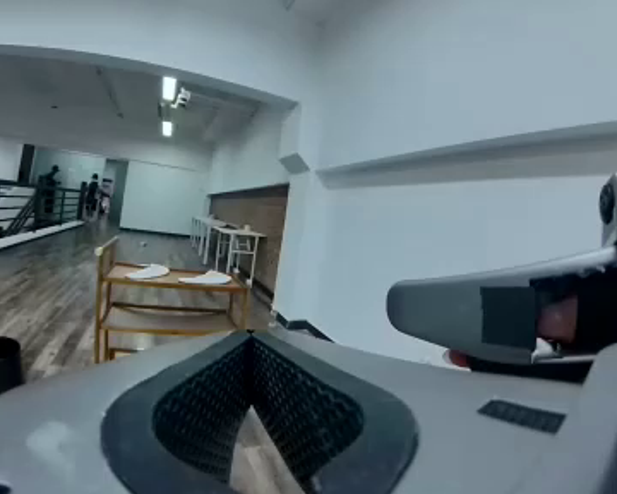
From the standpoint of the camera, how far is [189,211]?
6070 mm

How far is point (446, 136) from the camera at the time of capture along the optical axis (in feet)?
4.346

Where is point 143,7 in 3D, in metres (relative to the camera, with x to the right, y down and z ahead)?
(-1.287, -1.997, 1.316)

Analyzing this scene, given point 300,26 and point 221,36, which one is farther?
point 300,26

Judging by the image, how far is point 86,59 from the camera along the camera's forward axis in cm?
126.2

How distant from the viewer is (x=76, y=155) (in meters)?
4.330

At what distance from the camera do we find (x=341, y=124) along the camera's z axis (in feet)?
6.641

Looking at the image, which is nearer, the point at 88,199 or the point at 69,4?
the point at 69,4

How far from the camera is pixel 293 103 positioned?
2246 millimetres

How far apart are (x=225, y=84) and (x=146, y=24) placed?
0.877 m

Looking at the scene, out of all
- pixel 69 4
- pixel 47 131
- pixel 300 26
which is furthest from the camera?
pixel 47 131

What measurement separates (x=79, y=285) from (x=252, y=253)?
7.147 ft

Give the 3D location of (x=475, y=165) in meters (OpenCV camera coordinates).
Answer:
(0.956, -0.419, 1.357)

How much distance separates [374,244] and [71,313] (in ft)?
8.087

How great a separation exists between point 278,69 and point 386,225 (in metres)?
1.684

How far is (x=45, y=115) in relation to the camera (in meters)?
3.469

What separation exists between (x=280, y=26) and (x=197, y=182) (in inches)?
190.89

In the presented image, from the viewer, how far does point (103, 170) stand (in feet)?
15.780

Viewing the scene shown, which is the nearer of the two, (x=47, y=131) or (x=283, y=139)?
(x=283, y=139)

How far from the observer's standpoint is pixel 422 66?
1.387m

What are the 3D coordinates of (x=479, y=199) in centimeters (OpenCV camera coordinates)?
(94.2, -22.7, 135.0)

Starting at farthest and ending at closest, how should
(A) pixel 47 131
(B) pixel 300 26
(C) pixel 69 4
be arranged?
(A) pixel 47 131
(B) pixel 300 26
(C) pixel 69 4

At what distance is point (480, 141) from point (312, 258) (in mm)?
1609
